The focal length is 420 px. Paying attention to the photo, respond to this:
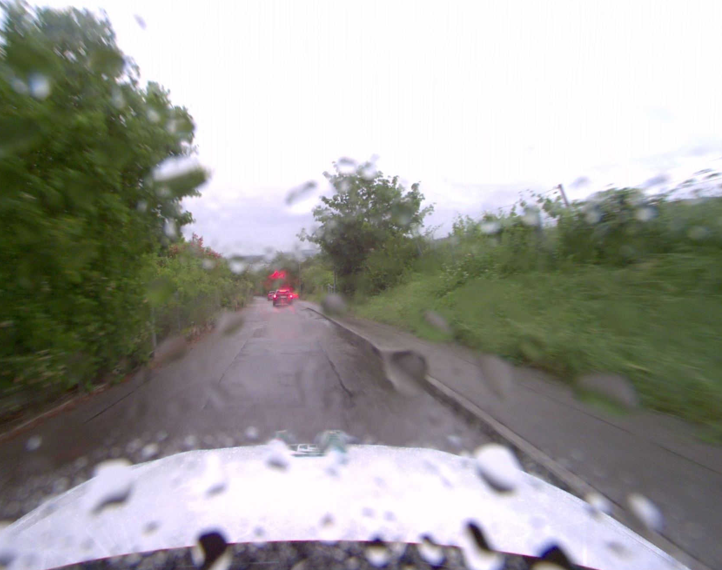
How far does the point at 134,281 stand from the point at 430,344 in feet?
19.9

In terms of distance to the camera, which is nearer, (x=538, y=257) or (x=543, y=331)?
(x=543, y=331)

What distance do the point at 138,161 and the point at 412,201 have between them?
20.2m

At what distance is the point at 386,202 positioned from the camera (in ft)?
79.2

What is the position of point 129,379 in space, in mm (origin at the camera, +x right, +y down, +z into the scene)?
(-3797, 1535, 6435)

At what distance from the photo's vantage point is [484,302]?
9.99m

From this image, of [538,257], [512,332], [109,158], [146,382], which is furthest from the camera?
[538,257]

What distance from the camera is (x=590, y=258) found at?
8972 mm

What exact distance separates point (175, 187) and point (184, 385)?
132 inches

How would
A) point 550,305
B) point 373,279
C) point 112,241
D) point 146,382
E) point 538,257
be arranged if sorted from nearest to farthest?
point 112,241
point 146,382
point 550,305
point 538,257
point 373,279

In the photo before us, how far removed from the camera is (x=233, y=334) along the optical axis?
1313 cm

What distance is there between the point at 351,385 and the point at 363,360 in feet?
6.73

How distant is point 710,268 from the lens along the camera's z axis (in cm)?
590

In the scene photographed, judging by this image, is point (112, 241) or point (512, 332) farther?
point (512, 332)

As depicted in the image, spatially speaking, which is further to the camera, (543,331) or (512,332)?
(512,332)

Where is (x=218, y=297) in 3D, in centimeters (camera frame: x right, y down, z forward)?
(-544, 47, 1534)

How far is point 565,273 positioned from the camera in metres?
9.18

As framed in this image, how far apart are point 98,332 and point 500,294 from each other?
769cm

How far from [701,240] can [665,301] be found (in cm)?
174

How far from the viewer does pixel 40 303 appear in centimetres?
452

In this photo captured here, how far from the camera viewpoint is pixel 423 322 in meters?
11.2

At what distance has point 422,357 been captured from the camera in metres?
7.92

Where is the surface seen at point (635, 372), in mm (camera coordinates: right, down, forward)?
(2917, 933, 5050)
